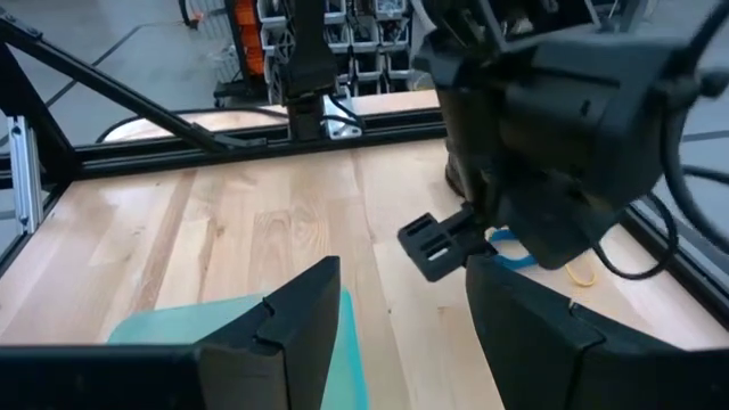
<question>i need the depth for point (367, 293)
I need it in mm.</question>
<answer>Approx. 378 millimetres</answer>
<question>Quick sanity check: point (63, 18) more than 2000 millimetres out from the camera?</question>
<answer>Yep</answer>
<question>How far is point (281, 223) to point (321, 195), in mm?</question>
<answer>Approx. 71 millimetres</answer>
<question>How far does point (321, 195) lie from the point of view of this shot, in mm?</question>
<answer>Approx. 501 millimetres</answer>
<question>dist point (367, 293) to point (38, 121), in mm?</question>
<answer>Approx. 491 millimetres</answer>
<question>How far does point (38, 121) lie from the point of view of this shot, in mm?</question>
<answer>Approx. 483 millimetres</answer>
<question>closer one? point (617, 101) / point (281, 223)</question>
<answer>Point (617, 101)</answer>
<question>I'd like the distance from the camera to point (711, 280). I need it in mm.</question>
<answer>Approx. 358 millimetres</answer>
